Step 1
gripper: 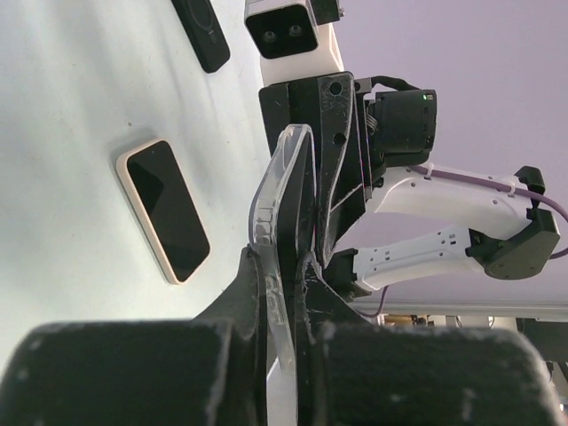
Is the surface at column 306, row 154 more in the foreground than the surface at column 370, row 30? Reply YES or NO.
YES
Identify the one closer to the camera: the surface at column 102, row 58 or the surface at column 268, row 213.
surface at column 268, row 213
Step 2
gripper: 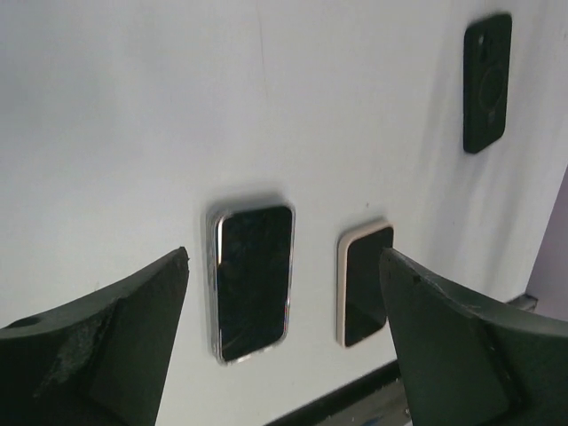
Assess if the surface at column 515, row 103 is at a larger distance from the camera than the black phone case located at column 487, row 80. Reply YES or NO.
YES
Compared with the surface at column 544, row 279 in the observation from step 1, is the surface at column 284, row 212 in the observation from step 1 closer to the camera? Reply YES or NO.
YES
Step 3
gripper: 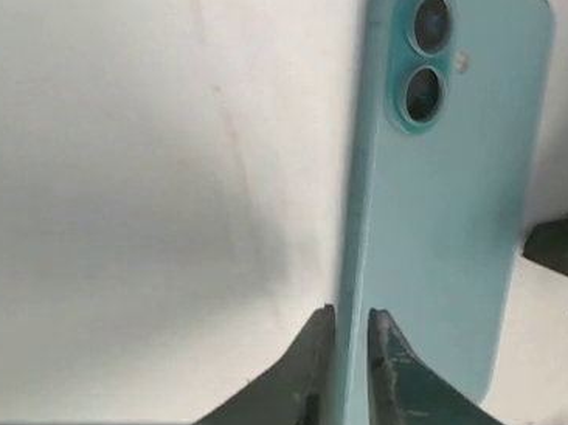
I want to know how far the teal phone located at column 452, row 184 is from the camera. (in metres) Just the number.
0.190
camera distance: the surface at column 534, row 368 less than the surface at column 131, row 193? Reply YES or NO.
NO
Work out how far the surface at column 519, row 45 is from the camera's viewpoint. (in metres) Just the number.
0.191
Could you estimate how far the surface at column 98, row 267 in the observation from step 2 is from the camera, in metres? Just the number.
0.233
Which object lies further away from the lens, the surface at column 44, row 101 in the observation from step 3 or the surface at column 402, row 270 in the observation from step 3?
surface at column 402, row 270 in the observation from step 3
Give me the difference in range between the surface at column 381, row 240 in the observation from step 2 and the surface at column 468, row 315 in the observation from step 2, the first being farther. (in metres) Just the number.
0.305
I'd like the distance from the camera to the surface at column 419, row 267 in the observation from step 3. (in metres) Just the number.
0.189
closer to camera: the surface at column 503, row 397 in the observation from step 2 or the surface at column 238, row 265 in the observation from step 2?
surface at column 503, row 397 in the observation from step 2
